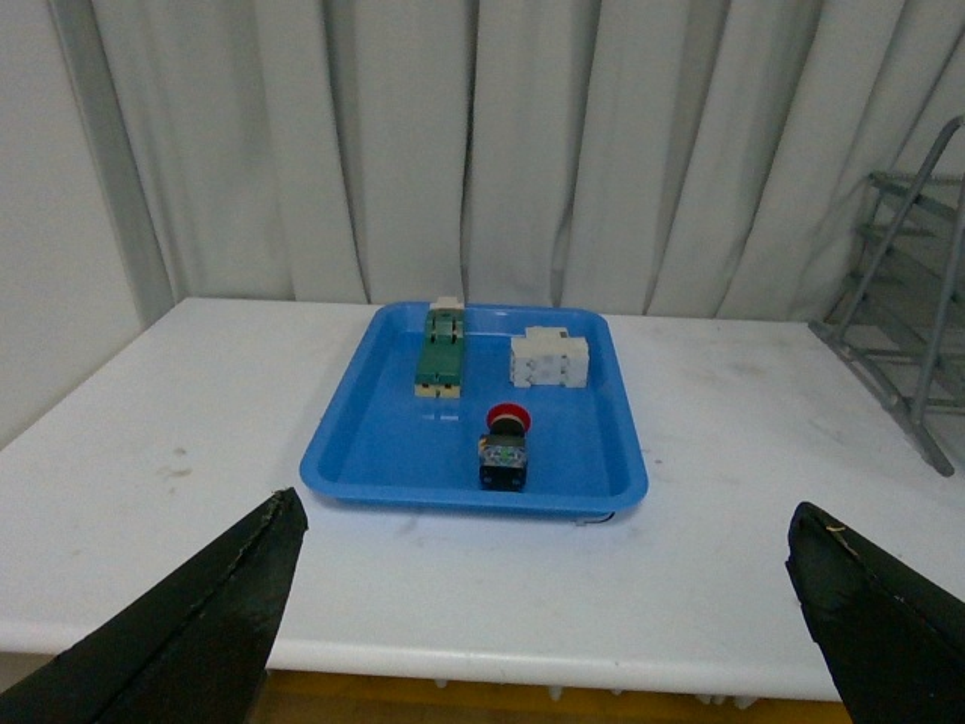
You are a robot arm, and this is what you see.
What distance lies between the blue tray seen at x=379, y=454 and the tips of the gripper (centimeters)?
42.9 cm
